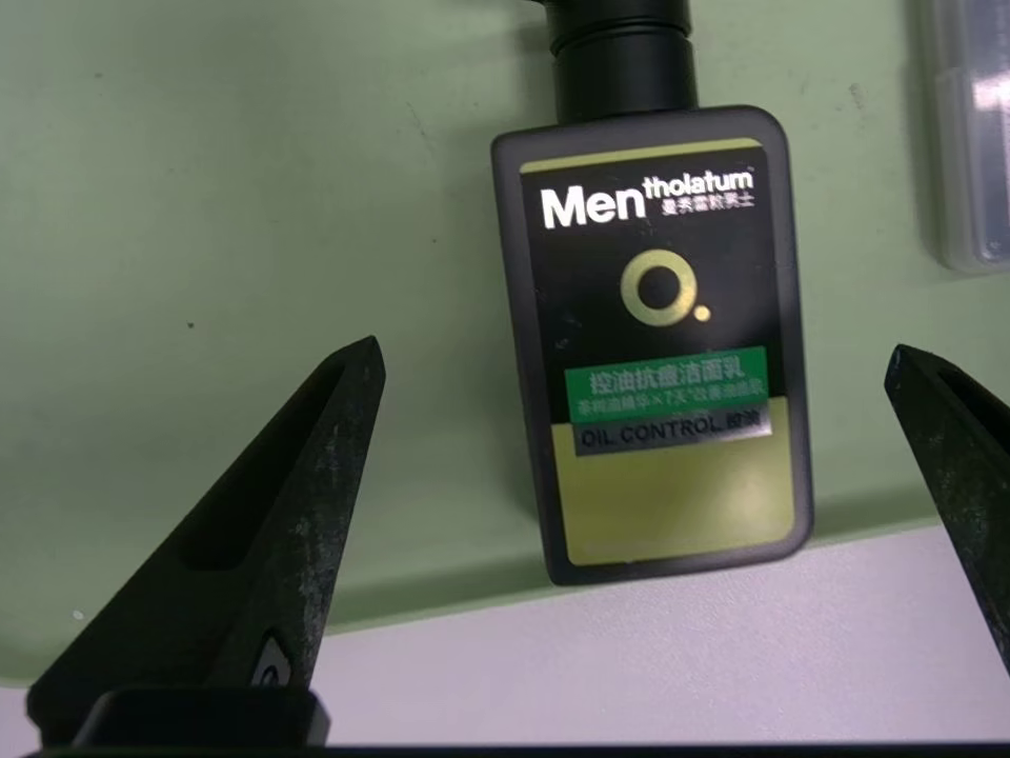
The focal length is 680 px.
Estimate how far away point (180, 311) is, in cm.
17.6
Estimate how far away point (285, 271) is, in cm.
17.5
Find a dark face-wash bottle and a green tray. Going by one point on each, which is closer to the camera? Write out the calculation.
Dark face-wash bottle: at (645, 191), depth ≈ 14.0 cm
Green tray: at (200, 187), depth ≈ 17.1 cm
Depths: 14.0 < 17.1
Closer: dark face-wash bottle
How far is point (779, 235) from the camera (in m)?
0.143
